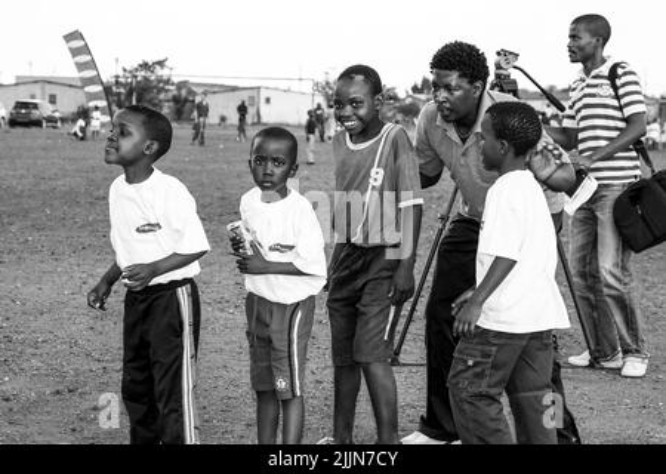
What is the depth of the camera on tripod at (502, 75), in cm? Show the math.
Endpoints: (511, 50), (503, 93)
Real size ≈ 24.8 cm
Size in the image = √((511 - 503)² + (93 - 50)²) = 44 px
Focal length ≈ 1040 px
Distance from the camera = focal length × real size / size in the image = 1040 × 24.8 / 44 = 586.2 cm
